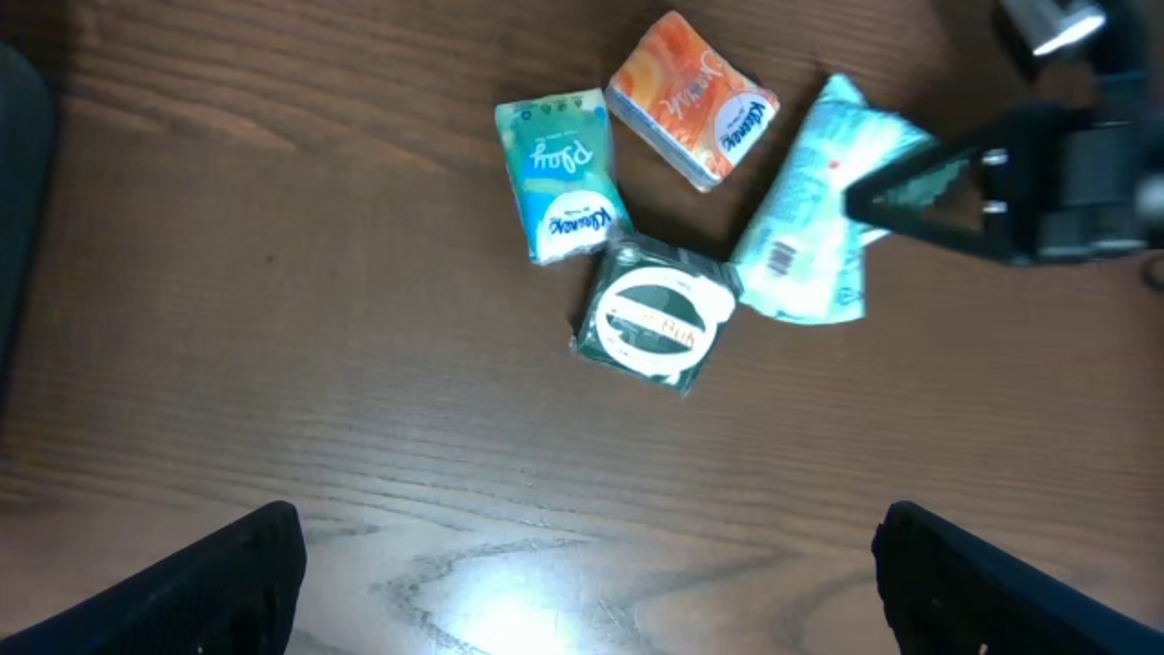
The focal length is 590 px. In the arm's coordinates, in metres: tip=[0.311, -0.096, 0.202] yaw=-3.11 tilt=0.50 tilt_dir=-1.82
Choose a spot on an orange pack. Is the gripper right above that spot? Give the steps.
Orange pack: pixel (701, 111)
Going straight down, the gripper lands at: (524, 402)
Gap right in the image ≈ 0.083 m
Gap up in the image ≈ 0.142 m
Image right, in the arm's axes = (cos(yaw), sin(yaw)) = (cos(-3.11), sin(-3.11)) = (-1.000, -0.032)
Image up, in the arm's axes = (-sin(yaw), cos(yaw)) = (0.032, -1.000)
Move = gap right · image right + gap up · image up = 0.083 · (-1.000, -0.032) + 0.142 · (0.032, -1.000) = (-0.078, -0.145) m
Target = tip + move = (0.311, -0.096) + (-0.078, -0.145) = (0.233, -0.241) m
Distance to move = √((-0.078)² + (-0.145)²) = 0.165 m
Lined up (within 0.02 m)? 0.165 ≥ 0.02, so no
